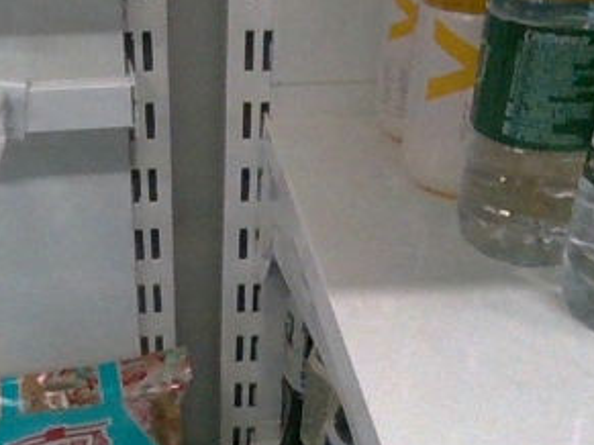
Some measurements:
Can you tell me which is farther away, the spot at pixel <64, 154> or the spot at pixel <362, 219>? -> That would be the spot at pixel <64, 154>.
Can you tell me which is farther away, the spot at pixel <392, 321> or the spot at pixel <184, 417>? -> That would be the spot at pixel <184, 417>.
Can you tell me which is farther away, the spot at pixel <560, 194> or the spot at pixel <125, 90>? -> That would be the spot at pixel <125, 90>.
